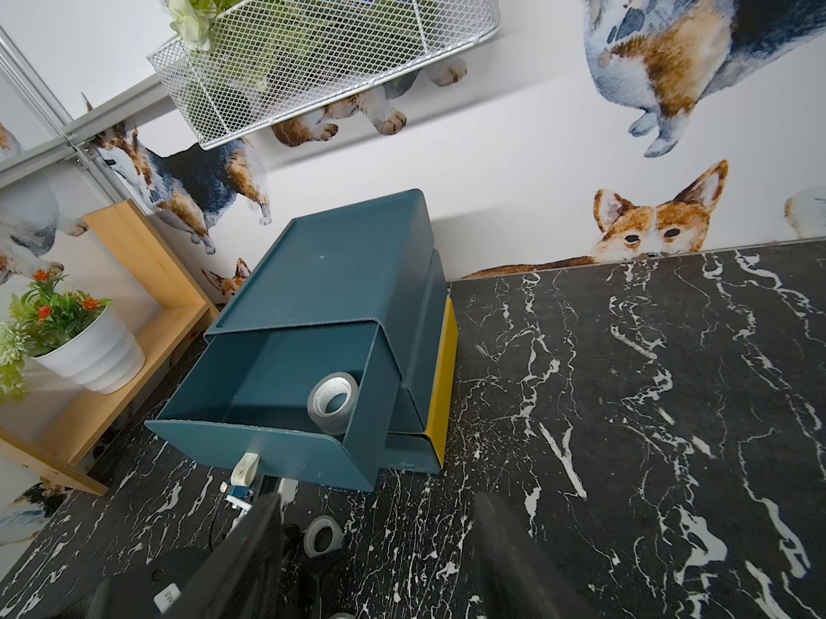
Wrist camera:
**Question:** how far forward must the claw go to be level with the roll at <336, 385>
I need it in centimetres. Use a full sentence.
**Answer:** To be level with the roll at <336, 385>, the gripper must still advance 19.4 cm.

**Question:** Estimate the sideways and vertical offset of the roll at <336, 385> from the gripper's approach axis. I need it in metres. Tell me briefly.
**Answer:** Move 0.041 m to the left and 0.109 m down.

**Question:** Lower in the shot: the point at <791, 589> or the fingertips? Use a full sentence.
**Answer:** In the shot, the point at <791, 589> appears lower than the fingertips.

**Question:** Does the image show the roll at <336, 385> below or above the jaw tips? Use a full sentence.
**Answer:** The roll at <336, 385> appears above the jaw tips in the image.

